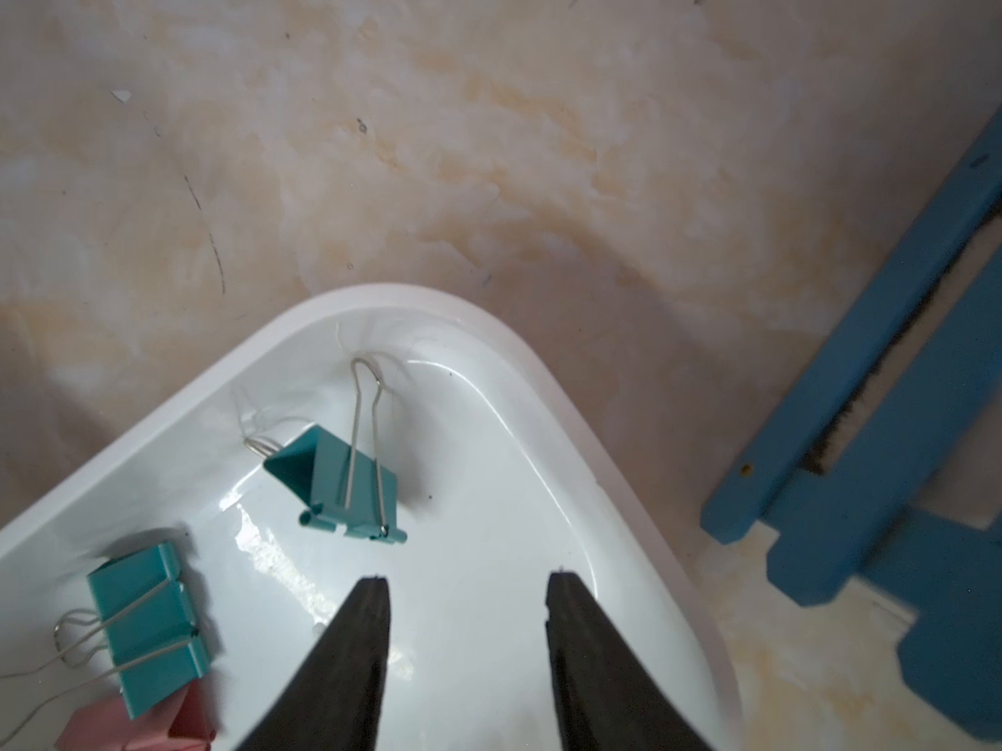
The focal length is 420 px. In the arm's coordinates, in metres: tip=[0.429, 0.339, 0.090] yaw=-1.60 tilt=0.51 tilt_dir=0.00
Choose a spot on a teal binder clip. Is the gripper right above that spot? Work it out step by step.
Teal binder clip: pixel (335, 478)
Going straight down, the gripper lands at: (467, 517)
Error right in the image ≈ -0.039 m
Error up in the image ≈ 0.022 m
Image right, in the arm's axes = (cos(yaw), sin(yaw)) = (cos(-1.60), sin(-1.60)) = (-0.029, -1.000)
Image up, in the arm's axes = (-sin(yaw), cos(yaw)) = (1.000, -0.029)
Move = error right × image right + error up × image up = -0.039 × (-0.029, -1.000) + 0.022 × (1.000, -0.029) = (0.023, 0.038) m
Goal = tip + move = (0.429, 0.339) + (0.023, 0.038) = (0.452, 0.377) m
Distance to move = √(0.023² + 0.038²) = 0.044 m
Lined up (within 0.02 m)? 0.044 ≥ 0.02, so no
